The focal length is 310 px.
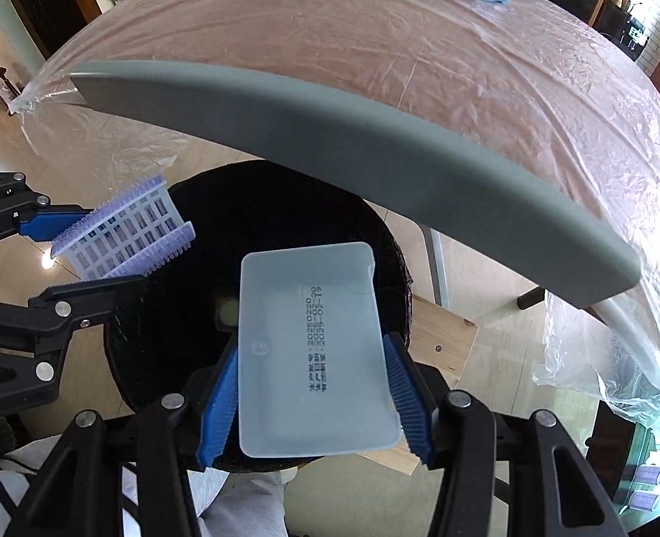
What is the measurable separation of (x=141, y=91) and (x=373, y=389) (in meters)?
0.15

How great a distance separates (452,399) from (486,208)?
54mm

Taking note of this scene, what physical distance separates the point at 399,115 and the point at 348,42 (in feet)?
0.26

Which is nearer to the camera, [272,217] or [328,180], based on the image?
[328,180]

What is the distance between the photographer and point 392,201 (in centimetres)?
10.1

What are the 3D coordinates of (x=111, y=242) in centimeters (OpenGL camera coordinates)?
(-10.2, 1.2, -11.8)

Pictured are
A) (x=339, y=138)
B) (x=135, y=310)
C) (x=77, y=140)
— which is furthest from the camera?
(x=77, y=140)

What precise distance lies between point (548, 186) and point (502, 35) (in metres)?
0.15

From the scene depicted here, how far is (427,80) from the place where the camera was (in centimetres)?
10.9

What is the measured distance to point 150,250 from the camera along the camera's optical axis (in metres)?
0.12

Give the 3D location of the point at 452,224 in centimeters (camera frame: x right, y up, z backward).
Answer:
(4.1, 1.5, -9.5)

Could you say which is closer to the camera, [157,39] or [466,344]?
[157,39]

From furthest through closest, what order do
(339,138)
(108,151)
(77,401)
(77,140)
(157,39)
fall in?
(77,401), (108,151), (77,140), (157,39), (339,138)

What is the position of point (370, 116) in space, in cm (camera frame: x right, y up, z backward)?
(1.2, 4.2, -7.7)

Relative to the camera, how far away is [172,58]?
12.1 centimetres

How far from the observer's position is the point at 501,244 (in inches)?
3.57

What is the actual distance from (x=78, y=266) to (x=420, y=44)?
0.20m

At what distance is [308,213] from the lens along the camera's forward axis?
0.23m

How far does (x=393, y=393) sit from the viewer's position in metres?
0.09

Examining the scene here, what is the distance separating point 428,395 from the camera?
76mm

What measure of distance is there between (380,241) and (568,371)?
0.30m

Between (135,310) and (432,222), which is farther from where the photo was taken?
(135,310)

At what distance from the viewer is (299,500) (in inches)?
26.72
